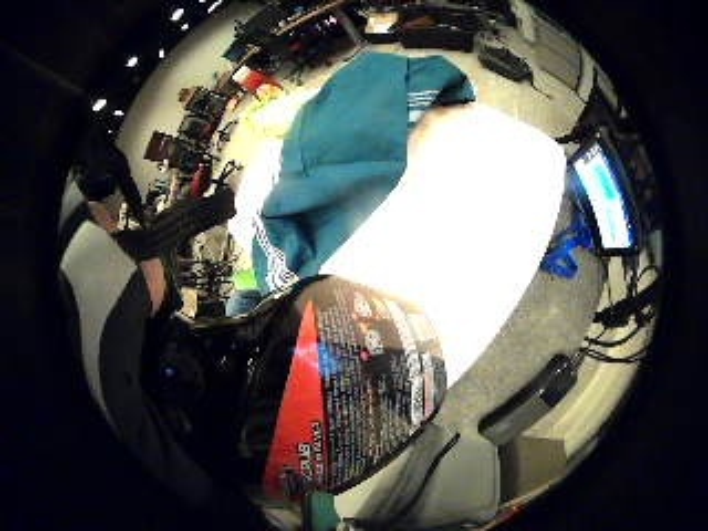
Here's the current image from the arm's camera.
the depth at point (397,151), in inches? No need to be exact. 7in.
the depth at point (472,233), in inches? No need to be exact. 6in.
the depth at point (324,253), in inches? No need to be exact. 10in.
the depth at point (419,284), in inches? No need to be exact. 7in.
